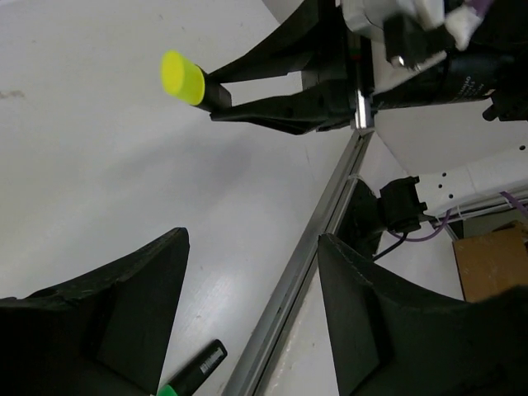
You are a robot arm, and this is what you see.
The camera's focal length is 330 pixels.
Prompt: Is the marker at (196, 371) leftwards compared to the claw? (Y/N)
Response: Y

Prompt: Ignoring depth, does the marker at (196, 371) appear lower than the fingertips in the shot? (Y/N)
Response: Y

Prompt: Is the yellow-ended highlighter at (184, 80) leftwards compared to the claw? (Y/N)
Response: Y

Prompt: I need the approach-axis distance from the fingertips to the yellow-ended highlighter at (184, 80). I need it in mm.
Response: approx. 97 mm

